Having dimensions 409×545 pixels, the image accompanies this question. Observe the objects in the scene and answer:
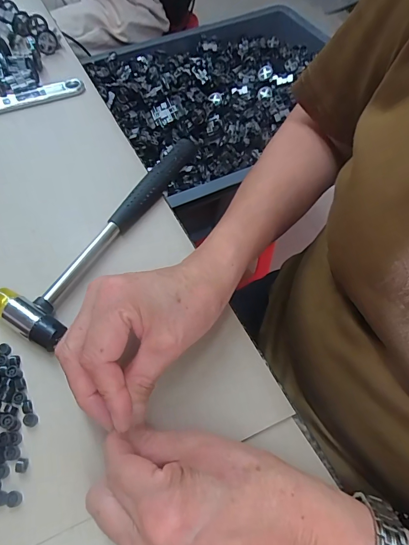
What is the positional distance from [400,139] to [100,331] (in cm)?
19.2

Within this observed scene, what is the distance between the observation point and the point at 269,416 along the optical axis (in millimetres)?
243

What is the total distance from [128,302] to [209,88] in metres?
0.594

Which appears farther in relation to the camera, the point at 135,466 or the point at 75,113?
the point at 75,113

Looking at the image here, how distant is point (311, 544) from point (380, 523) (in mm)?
36

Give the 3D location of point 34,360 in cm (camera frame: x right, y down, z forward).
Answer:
(-13.1, 6.7, 24.7)

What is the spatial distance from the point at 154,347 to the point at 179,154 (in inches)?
8.87

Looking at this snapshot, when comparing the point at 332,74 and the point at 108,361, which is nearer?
the point at 108,361

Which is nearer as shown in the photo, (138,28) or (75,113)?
(75,113)

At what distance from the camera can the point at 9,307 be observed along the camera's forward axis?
0.244m

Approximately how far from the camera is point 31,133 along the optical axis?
15.00 inches

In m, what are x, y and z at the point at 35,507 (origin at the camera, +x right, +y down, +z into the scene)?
(-0.108, 0.148, 0.197)

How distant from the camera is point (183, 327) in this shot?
21.0cm

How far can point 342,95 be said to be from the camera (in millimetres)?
303

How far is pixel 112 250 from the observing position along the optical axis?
11.79 inches

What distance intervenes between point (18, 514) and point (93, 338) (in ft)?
0.411

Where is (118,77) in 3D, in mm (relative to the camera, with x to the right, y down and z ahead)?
(-161, -344, 644)

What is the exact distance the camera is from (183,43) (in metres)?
0.755

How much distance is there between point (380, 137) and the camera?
22.3 centimetres

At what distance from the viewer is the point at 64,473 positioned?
8.32 inches

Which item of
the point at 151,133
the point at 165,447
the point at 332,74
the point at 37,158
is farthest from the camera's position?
the point at 151,133

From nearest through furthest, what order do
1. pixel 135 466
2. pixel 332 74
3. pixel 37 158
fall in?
1. pixel 135 466
2. pixel 332 74
3. pixel 37 158

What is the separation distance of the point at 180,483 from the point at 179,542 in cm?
2.4
